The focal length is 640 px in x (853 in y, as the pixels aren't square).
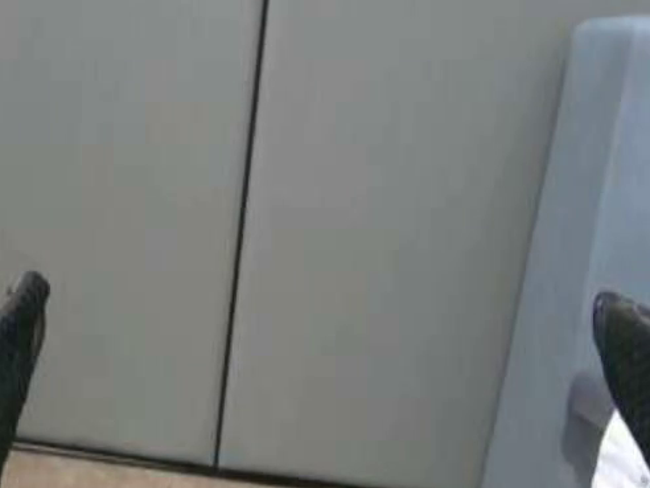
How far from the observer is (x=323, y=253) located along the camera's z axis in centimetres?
89.8

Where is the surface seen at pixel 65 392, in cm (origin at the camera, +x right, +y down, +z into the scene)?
(-37.1, 15.8, 88.3)

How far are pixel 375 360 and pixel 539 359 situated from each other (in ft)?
0.732

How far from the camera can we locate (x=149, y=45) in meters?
0.822

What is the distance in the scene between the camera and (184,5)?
0.821 m

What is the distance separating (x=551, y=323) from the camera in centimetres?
81.8

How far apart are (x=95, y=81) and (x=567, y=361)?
0.635 metres

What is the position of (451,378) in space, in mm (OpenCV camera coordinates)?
(184, 150, 953)

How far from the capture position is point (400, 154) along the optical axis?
2.911ft

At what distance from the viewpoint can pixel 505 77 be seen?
0.886 metres

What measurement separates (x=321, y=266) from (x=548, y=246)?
0.297 m

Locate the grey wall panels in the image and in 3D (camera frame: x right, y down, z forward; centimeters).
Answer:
[167, 113], at (-20.7, -12.7, 84.0)

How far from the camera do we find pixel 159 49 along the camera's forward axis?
826 mm

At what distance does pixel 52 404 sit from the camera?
88.3 cm

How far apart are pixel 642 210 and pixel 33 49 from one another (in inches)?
29.02
